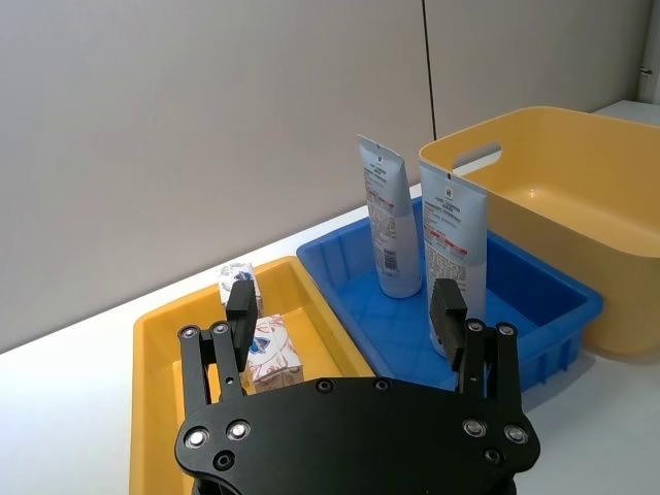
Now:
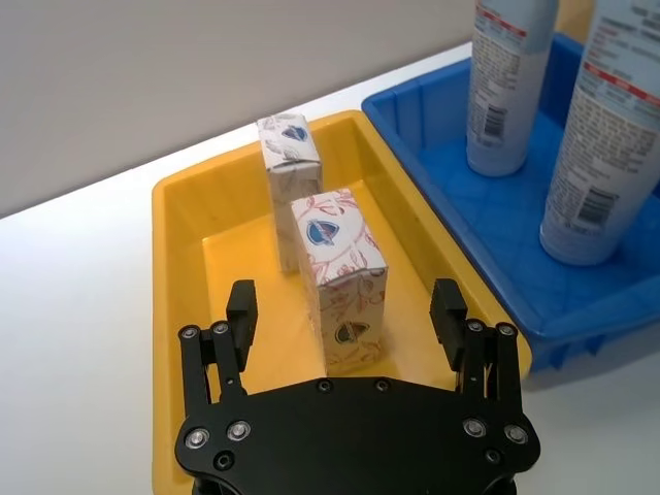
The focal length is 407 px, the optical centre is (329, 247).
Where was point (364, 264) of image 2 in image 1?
[285, 364]
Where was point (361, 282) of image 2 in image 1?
[284, 377]
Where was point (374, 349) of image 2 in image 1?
hidden
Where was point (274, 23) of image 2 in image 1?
[233, 193]
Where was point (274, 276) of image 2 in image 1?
hidden
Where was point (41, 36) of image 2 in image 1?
[55, 214]
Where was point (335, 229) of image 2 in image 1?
[267, 342]
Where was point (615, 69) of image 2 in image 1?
[437, 230]
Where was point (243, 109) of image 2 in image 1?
[209, 256]
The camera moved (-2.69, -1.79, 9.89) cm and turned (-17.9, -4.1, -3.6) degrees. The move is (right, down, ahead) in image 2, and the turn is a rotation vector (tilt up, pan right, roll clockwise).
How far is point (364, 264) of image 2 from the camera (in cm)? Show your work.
Match in image 1: (285, 364)
Lens distortion: small
With the camera's turn undone = (285, 364) rotated by (17.9, 4.1, 3.6) degrees = (313, 232)
Disparity in x = 313 − 364 = -51 px
Pixels from centre = 313 − 329 = -16 px
Depth = (focal length × move right − pixels from centre × move ahead) ÷ disparity = (407 × (-2.69) − (-16) × 9.89) ÷ (-51) = (-1094.83 − (-158.24)) ÷ (-51) = -936.59 ÷ (-51) = 18.4 cm
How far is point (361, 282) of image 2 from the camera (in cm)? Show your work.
Match in image 1: (284, 377)
Lens distortion: small
With the camera's turn undone = (284, 377) rotated by (17.9, 4.1, 3.6) degrees = (311, 243)
Disparity in x = 311 − 361 = -50 px
Pixels from centre = 311 − 329 = -18 px
Depth = (focal length × move right − pixels from centre × move ahead) ÷ disparity = (407 × (-2.69) − (-18) × 9.89) ÷ (-50) = (-1094.83 − (-178.02)) ÷ (-50) = -916.81 ÷ (-50) = 18.3 cm
